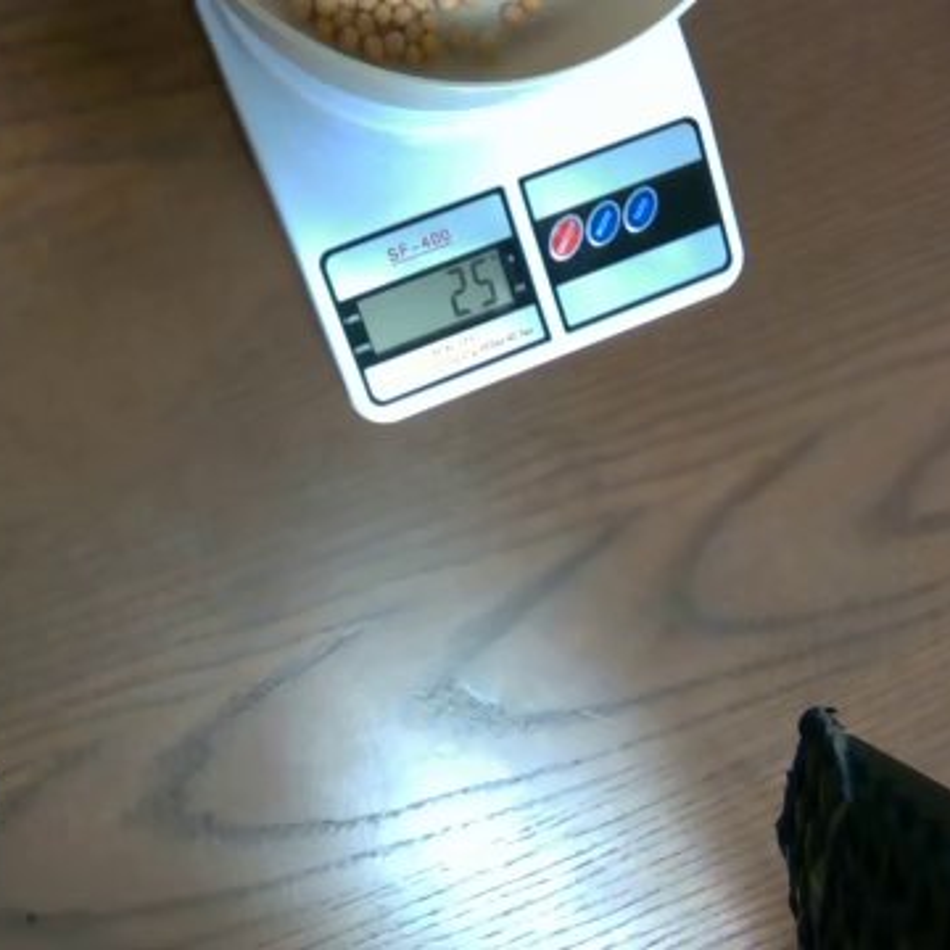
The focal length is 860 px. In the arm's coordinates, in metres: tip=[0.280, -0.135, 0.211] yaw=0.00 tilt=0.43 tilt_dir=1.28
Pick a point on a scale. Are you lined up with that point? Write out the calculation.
Scale: at (510, 225)
Where the gripper would land: (312, 542)
Error right in the image ≈ 0.066 m
Error up in the image ≈ 0.111 m
Image right, in the arm's axes = (cos(yaw), sin(yaw)) = (cos(0.00), sin(0.00)) = (1.000, 0.000)
Image up, in the arm's axes = (-sin(yaw), cos(yaw)) = (0.000, 1.000)
Move = error right * image right + error up * image up = 0.066 * (1.000, 0.000) + 0.111 * (0.000, 1.000) = (0.066, 0.111) m
Target = tip + move = (0.280, -0.135) + (0.066, 0.111) = (0.346, -0.024) m
Distance to move = sqrt(0.066^2 + 0.111^2) = 0.129 m
Lined up (within 0.02 m)? 0.129 >= 0.02, so no
